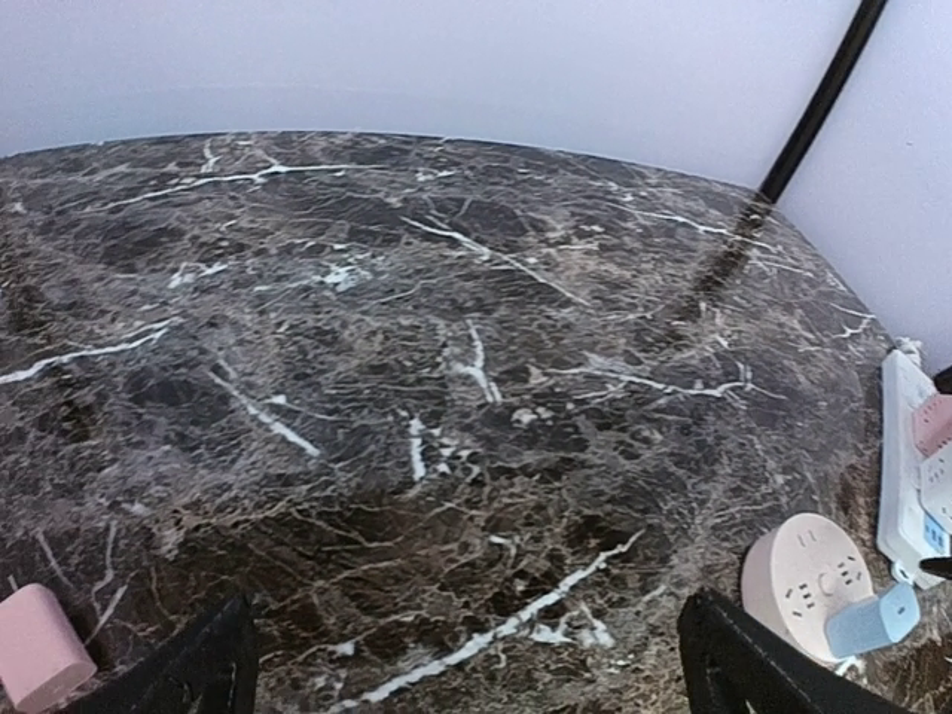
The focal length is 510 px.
Prompt: Is the pink cube adapter at pixel (x=61, y=655)'s center x pixel coordinate less than the light blue plug at pixel (x=873, y=624)'s?
Response: yes

Prompt: Which way, right or left, should the view swing so the shot moves off the light blue plug at pixel (x=873, y=624) and onto the pink cube adapter at pixel (x=61, y=655)?
Response: left

